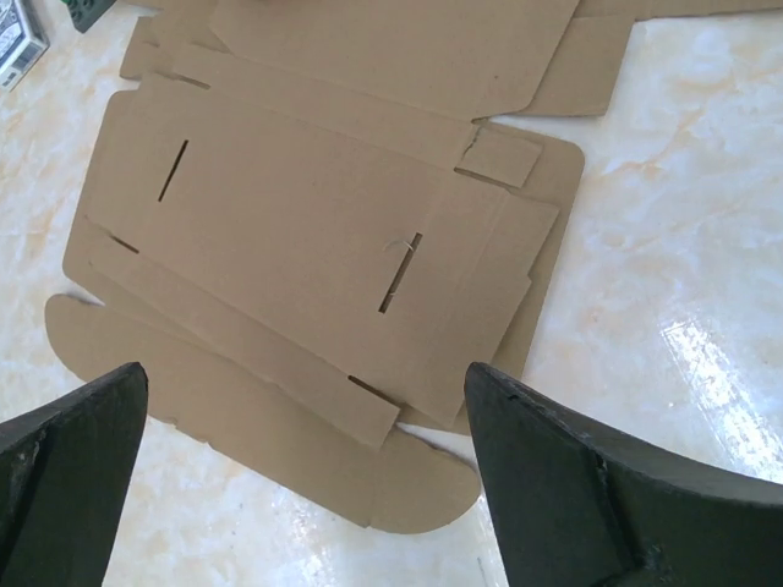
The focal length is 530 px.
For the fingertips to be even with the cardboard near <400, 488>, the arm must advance 0.03 metres.
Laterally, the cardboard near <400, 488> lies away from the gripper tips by 0.05 metres right.
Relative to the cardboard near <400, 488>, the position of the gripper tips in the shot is higher.
